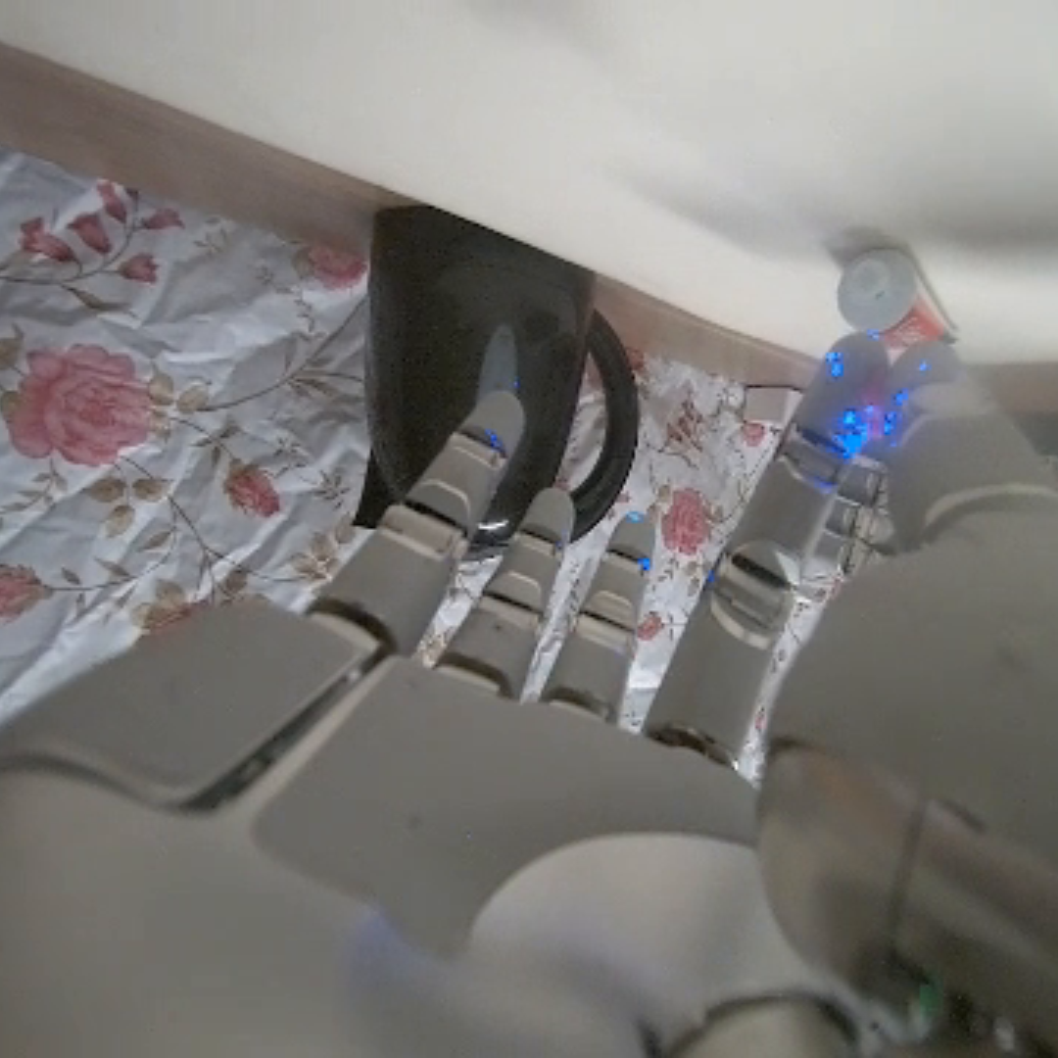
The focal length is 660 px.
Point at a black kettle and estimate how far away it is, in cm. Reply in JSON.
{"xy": [486, 321], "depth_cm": 42.0}
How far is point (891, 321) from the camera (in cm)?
33.6
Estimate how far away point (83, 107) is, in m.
0.346
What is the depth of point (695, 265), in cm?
39.9
